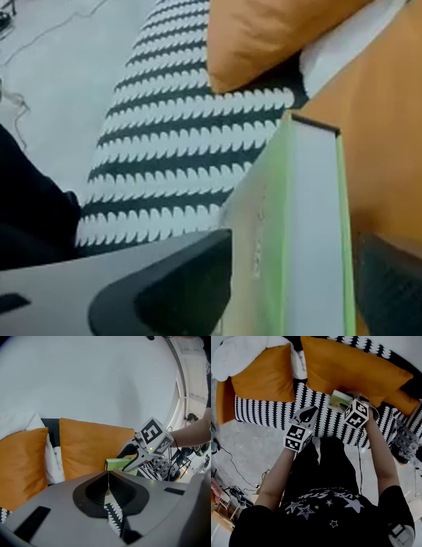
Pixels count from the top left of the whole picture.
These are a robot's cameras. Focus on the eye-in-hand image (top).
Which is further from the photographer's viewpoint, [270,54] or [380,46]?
[270,54]

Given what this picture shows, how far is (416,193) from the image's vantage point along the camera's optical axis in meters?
0.14

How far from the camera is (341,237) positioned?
9.2 cm

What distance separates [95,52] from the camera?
3.849 ft

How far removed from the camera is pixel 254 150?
376 mm

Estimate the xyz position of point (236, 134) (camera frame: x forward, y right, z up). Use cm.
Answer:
(39.3, 3.9, 5.2)

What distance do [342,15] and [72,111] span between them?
1089mm

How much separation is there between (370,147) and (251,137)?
221 millimetres

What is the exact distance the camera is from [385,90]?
0.17m

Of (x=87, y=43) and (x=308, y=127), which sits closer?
(x=308, y=127)

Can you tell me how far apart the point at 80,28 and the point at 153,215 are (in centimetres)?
144.3

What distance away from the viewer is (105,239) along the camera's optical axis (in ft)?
1.32

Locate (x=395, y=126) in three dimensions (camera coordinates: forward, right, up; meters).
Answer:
(0.157, 0.143, 0.028)

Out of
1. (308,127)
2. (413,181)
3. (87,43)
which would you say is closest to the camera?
(308,127)

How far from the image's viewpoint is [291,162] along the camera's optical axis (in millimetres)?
103

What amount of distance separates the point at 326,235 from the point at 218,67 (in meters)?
0.37

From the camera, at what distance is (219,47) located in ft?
1.29

